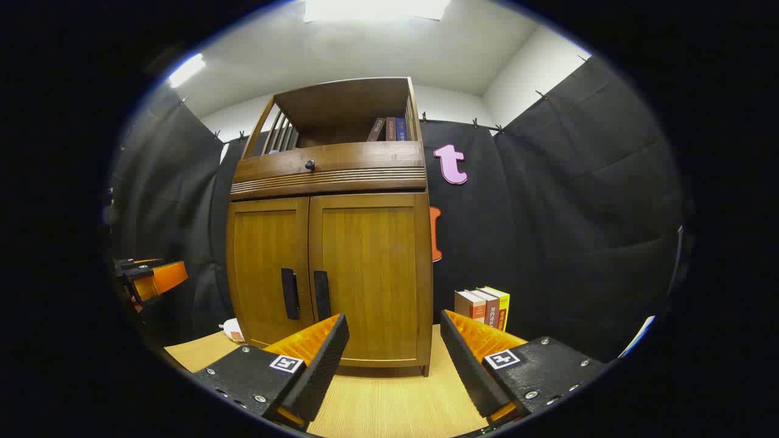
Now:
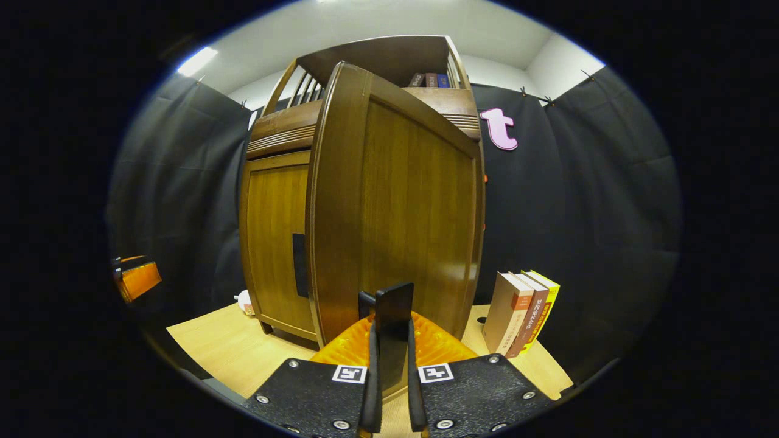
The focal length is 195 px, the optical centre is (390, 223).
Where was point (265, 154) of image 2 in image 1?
[249, 197]
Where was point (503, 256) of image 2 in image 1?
[456, 280]
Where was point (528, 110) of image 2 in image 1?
[478, 142]
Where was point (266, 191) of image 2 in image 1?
[252, 232]
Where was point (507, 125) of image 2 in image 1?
[458, 160]
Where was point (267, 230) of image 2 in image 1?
[254, 265]
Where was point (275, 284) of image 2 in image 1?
[265, 312]
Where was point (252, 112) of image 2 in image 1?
[224, 144]
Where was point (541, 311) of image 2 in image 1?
[498, 317]
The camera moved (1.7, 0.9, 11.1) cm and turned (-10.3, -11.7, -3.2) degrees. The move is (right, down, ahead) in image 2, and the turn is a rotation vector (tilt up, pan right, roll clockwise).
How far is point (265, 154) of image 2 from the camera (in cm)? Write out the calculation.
In image 1: (249, 197)
Lens distortion: too large to triangulate
Depth by eye ≈ 40.2 cm
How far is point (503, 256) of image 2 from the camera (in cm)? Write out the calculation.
In image 1: (456, 280)
Lens distortion: too large to triangulate
Depth by eye ≈ 84.1 cm
